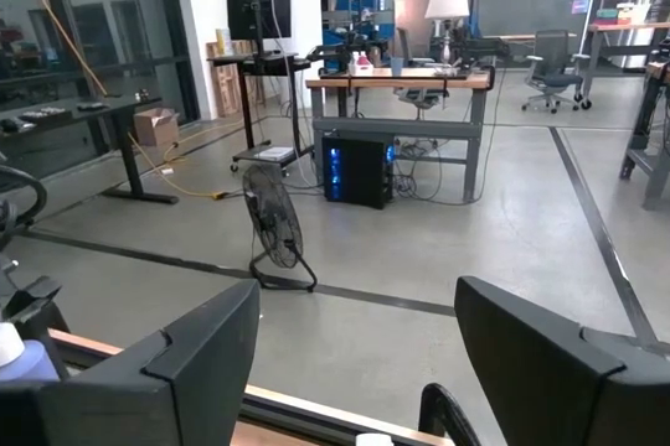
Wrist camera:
From where this photo was taken, how far away is the blue bottle? (in inches)
Answer:
Around 13 inches.
So is the blue bottle left of the fingers, or right of them?
Answer:
Left.
